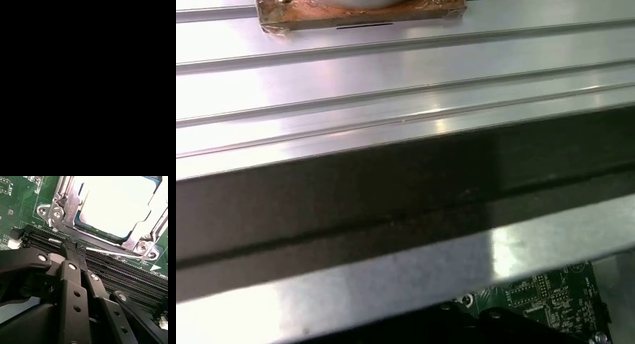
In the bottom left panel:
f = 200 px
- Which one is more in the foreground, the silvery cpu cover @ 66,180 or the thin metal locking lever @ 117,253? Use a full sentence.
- Of the silvery cpu cover @ 66,180 and the thin metal locking lever @ 117,253, nearest the camera position is the silvery cpu cover.
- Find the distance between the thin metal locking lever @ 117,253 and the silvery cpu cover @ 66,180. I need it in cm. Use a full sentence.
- The direct distance between the thin metal locking lever @ 117,253 and the silvery cpu cover @ 66,180 works out to 7.0 cm.
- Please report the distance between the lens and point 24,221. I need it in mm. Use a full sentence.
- Seen from the camera, point 24,221 lies at a depth of 165 mm.
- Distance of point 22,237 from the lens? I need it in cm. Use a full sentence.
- Looking through the camera, point 22,237 is about 15.9 cm away.
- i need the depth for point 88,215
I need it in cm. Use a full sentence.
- Along the camera's viewing axis, point 88,215 is 15.0 cm out.
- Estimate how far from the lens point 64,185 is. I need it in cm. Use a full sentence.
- From the lens, point 64,185 is about 14.2 cm away.
